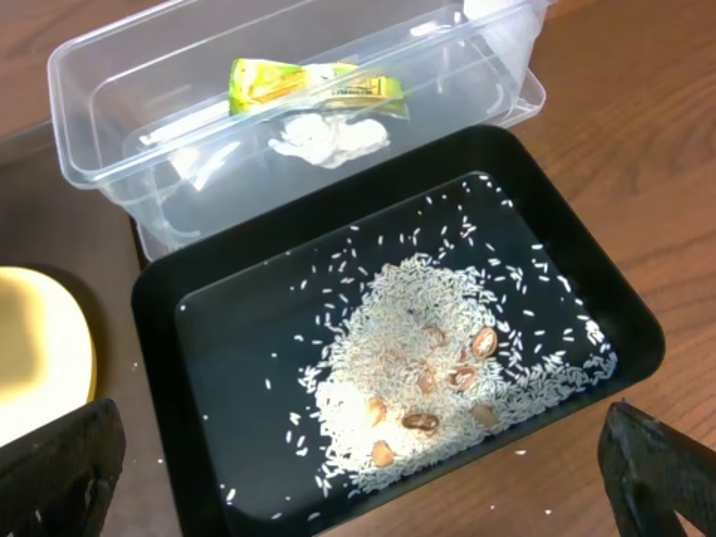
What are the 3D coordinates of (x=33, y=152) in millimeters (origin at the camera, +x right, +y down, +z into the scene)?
(-282, -101, 415)

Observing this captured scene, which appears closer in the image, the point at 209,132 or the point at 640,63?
the point at 209,132

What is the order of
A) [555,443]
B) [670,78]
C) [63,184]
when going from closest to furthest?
[555,443], [670,78], [63,184]

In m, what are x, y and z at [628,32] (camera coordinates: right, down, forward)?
(0.219, -0.192, 0.389)

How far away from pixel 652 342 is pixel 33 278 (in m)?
0.407

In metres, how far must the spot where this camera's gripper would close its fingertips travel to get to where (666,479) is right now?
0.053

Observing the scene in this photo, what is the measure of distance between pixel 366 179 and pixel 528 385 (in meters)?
0.165

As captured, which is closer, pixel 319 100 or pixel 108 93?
pixel 319 100

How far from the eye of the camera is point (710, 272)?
0.298m

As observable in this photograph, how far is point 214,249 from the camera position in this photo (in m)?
0.321

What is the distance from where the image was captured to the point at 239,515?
0.897 ft

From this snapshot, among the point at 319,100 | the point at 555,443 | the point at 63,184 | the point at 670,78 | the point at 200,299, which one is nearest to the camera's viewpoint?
the point at 555,443

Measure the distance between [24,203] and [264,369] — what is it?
25.8 cm

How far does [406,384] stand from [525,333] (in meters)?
0.079

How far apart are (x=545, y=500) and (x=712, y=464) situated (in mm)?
217

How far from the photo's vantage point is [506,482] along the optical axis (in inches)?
10.39

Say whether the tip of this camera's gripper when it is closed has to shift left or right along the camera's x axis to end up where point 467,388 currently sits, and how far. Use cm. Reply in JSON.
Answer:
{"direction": "right", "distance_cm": 6.5}

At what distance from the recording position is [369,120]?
1.118ft

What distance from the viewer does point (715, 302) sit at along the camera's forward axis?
290 mm

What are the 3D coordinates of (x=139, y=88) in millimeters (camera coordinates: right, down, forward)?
(-160, -131, 350)

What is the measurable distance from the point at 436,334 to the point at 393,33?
0.269 meters

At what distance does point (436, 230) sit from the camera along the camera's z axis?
333mm

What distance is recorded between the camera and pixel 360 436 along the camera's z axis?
11.08 inches

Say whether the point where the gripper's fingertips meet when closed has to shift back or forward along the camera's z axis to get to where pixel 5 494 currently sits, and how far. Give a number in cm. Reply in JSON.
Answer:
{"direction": "back", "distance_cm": 3.0}

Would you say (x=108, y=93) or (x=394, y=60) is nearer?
(x=394, y=60)

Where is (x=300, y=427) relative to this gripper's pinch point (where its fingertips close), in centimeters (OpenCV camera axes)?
(-3.3, 6.0, 19.4)

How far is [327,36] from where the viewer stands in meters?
0.393
